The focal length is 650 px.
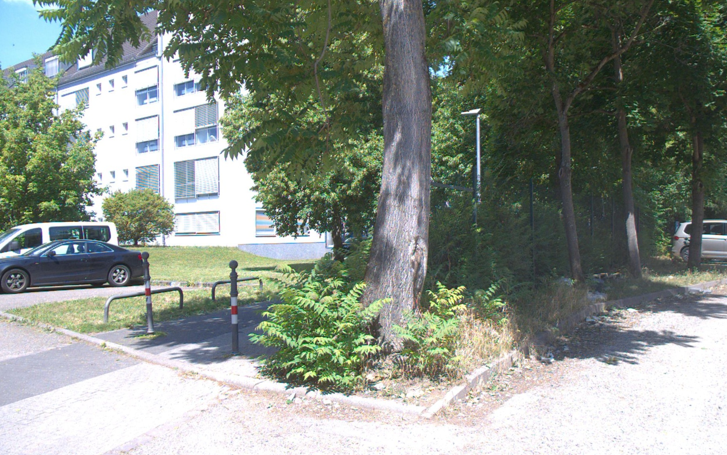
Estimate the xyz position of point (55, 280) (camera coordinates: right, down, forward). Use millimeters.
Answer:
(-8302, 1349, 17506)

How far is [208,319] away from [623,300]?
7090 millimetres

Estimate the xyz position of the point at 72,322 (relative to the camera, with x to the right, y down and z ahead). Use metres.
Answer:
(-4.55, 1.42, 10.15)

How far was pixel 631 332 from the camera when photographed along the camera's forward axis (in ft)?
28.1

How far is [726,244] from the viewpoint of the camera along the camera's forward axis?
975 inches

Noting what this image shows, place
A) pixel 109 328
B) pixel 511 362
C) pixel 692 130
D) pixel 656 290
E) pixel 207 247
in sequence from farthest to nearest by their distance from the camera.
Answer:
pixel 207 247, pixel 692 130, pixel 656 290, pixel 109 328, pixel 511 362

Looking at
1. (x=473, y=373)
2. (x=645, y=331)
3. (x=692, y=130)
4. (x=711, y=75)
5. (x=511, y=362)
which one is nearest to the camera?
(x=473, y=373)

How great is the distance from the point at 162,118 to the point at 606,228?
104 feet

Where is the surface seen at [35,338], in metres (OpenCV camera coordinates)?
(-4.50, 1.46, 8.93)

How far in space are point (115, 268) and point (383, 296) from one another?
14687mm

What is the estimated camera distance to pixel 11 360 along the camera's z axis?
7.68 meters

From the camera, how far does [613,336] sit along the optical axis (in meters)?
8.40

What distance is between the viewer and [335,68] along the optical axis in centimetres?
837

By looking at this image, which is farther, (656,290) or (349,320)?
(656,290)

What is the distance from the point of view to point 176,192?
4097 centimetres

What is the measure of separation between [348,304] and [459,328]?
1.28 meters

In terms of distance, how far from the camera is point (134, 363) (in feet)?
23.9

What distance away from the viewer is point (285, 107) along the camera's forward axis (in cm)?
741

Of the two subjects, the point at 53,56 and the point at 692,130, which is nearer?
the point at 53,56

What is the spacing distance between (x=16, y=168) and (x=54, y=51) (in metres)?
22.9

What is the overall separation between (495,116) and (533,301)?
229 inches

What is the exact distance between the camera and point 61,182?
27478 millimetres

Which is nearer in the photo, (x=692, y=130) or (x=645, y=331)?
(x=645, y=331)
